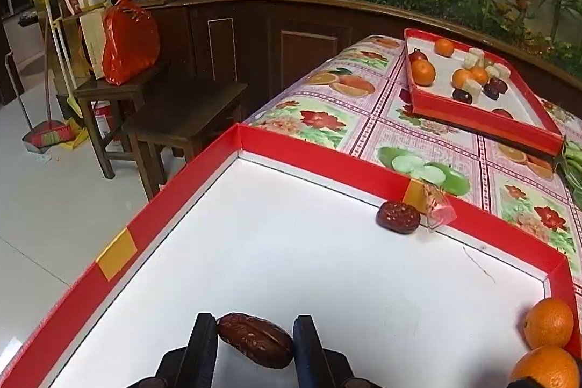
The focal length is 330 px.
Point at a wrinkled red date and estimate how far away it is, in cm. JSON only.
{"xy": [257, 338], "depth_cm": 11.1}
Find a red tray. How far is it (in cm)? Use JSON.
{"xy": [451, 113], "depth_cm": 29.2}
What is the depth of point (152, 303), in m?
0.165
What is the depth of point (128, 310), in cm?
16.2
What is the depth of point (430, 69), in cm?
34.3
